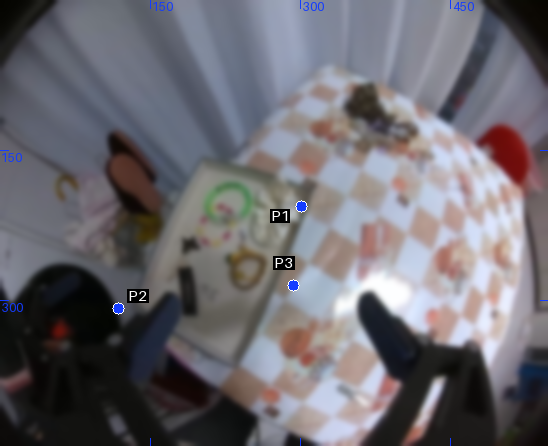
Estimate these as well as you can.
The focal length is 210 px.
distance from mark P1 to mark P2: 84.9 cm
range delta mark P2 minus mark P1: 35.9 cm
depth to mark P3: 31.4 cm
